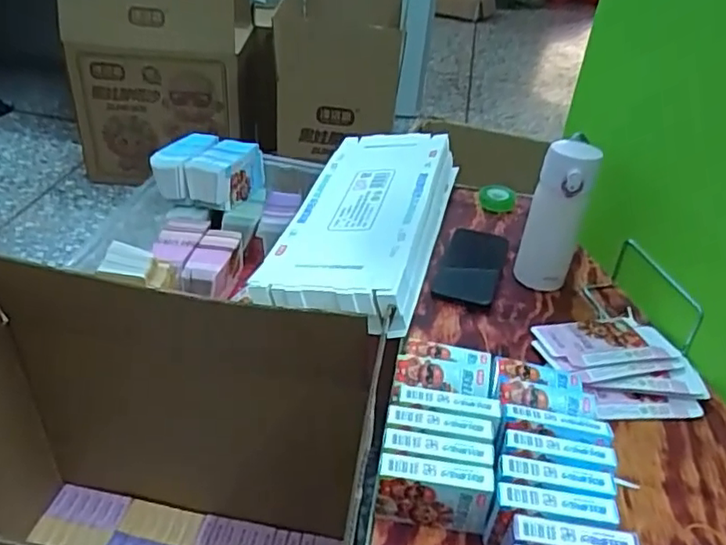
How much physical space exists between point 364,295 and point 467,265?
194 millimetres

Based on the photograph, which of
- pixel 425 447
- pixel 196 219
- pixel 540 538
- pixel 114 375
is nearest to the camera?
pixel 540 538

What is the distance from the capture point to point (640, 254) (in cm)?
80.1

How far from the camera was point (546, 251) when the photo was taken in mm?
788

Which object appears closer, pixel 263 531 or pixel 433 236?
pixel 433 236

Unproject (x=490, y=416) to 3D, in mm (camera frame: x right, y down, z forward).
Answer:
(112, 127, 554)

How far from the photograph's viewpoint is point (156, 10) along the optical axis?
1.858 metres

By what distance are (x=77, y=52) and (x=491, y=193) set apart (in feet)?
5.300

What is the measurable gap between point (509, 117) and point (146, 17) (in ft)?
4.990

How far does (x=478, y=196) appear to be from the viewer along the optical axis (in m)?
0.985

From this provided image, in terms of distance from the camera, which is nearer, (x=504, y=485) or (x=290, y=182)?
(x=504, y=485)

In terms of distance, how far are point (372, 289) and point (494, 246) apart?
237 millimetres

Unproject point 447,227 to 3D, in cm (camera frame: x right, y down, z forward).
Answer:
(12.3, -6.6, 92.0)

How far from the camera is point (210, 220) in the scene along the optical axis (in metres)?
1.044

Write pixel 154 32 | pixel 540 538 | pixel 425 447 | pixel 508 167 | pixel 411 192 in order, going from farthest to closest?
1. pixel 154 32
2. pixel 508 167
3. pixel 411 192
4. pixel 425 447
5. pixel 540 538

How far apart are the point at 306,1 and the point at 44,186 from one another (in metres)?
1.097

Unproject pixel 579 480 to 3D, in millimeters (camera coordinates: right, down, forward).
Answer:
(175, 168, 509)

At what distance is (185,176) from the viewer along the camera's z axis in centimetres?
100.5

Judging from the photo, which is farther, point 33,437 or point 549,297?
point 33,437

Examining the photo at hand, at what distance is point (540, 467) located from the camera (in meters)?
0.518

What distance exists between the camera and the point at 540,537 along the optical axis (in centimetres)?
46.5

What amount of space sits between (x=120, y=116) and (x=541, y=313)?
167.8cm

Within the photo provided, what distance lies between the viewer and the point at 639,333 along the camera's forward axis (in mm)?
735
